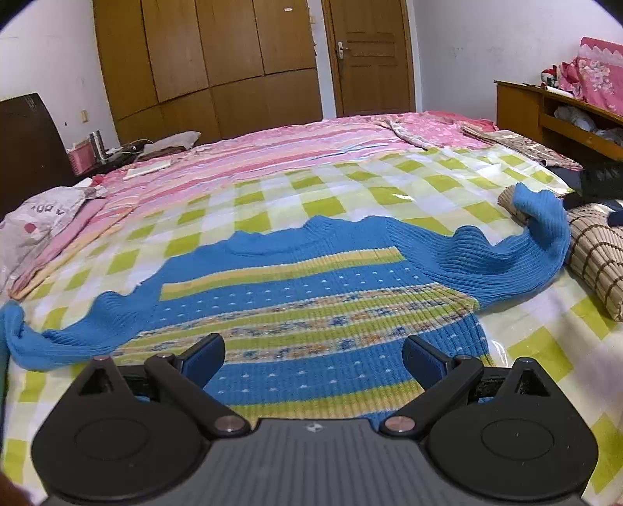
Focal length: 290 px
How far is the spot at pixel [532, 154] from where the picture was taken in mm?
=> 651 millimeters
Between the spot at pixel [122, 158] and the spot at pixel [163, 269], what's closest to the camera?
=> the spot at pixel [163, 269]
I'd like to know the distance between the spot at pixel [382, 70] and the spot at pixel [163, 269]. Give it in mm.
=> 2988 millimeters
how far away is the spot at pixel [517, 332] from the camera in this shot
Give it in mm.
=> 216 millimeters
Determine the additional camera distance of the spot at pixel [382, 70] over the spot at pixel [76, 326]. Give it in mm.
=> 2088 millimeters
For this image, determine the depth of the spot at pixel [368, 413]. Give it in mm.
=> 182 millimeters
